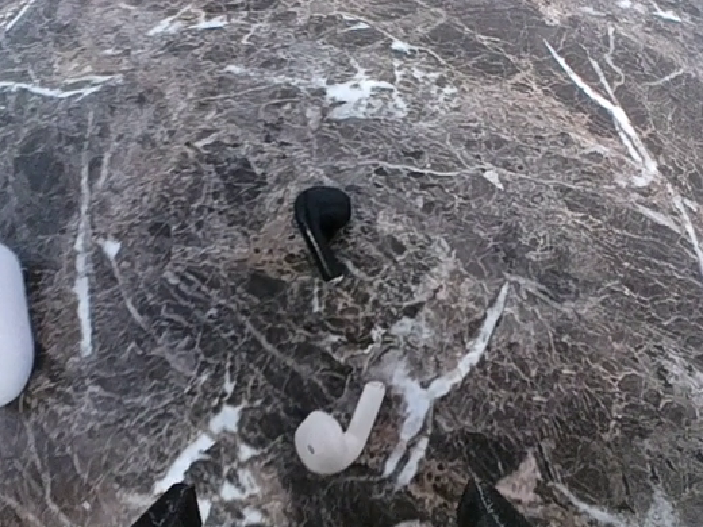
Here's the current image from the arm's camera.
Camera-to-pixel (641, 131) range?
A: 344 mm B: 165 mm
B
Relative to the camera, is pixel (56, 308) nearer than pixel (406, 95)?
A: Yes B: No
A
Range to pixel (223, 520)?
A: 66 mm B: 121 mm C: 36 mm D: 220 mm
B
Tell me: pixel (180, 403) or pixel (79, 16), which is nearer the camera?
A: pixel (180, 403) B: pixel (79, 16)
A
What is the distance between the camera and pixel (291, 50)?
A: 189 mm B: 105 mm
A
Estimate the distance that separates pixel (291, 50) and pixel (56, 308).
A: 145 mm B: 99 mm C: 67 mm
A
